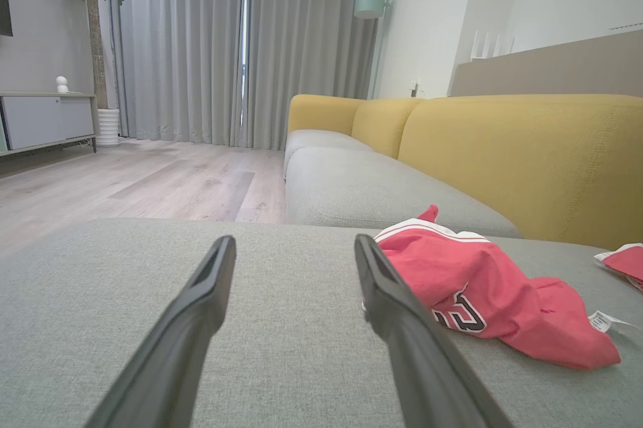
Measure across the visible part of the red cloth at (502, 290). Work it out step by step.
True span ≈ 7.5 cm
Endpoints: (476, 336), (517, 266)
Span in pixels = √((517 − 476)² + (336 − 266)²) = 81 px
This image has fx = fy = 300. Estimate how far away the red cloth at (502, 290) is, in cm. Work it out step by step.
Distance = focal length × true span ÷ span in pixels = 300 × 7.5 ÷ 81 = 27.8 cm
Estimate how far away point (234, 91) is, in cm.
350.4
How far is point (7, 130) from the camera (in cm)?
170.7
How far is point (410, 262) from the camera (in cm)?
26.4
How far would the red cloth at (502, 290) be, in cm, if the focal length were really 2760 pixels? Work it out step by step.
Distance = focal length × true span ÷ span in pixels = 2760 × 7.5 ÷ 81 = 255.6 cm
